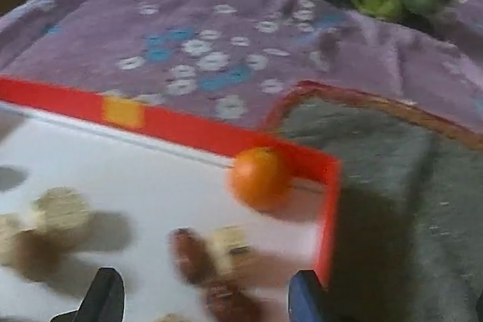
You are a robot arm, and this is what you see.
the purple flowered cloth at pixel <147, 26> → the orange at pixel <260, 178> length (cm)	23.9
true width of the orange at pixel <260, 178> (cm)	3.2
foreground pick, the purple flowered cloth vs the orange at pixel <260, 178>	orange
